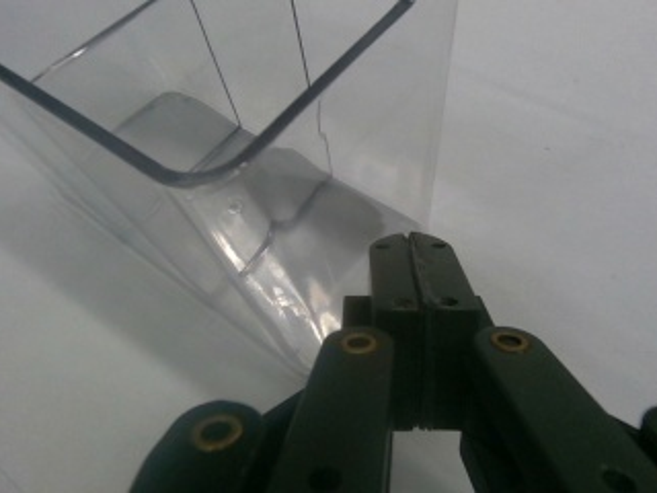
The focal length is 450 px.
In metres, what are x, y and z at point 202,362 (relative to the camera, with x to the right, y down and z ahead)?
(-0.035, 0.033, 0.129)

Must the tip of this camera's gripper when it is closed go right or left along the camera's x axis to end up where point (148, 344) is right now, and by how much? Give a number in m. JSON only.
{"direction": "left", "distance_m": 0.070}

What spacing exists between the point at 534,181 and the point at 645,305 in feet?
0.165

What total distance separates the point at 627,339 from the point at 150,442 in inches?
5.14

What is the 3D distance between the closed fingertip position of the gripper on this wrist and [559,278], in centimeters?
5.2

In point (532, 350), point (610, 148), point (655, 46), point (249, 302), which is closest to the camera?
point (532, 350)

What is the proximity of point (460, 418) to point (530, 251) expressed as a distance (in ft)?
0.248

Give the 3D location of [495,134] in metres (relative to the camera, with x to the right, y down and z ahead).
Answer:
(0.060, -0.040, 0.156)

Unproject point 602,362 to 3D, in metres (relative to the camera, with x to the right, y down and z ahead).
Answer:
(0.074, 0.031, 0.113)

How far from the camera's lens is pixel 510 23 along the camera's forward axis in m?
0.185

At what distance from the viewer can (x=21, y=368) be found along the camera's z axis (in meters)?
0.136

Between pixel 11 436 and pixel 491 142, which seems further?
pixel 491 142

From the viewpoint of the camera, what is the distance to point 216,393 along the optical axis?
0.408 ft

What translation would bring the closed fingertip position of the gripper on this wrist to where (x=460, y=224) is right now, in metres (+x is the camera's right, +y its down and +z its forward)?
(0.024, -0.013, 0.028)

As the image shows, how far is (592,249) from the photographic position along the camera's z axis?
12.9 centimetres

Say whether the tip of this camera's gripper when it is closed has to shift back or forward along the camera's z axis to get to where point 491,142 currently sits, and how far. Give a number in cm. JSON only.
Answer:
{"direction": "forward", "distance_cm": 4.3}

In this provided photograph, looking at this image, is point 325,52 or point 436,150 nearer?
point 436,150

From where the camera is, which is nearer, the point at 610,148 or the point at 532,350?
the point at 532,350

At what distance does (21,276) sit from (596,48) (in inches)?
8.93

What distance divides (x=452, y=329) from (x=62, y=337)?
0.393ft

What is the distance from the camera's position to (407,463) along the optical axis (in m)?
0.109

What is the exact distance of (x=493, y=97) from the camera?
0.165 meters

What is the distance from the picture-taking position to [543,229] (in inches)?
5.31

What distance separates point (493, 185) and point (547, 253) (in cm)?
2.9

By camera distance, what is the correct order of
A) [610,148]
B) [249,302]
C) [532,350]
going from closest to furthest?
1. [532,350]
2. [249,302]
3. [610,148]

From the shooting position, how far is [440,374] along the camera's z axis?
74 millimetres

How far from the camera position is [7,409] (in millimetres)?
130
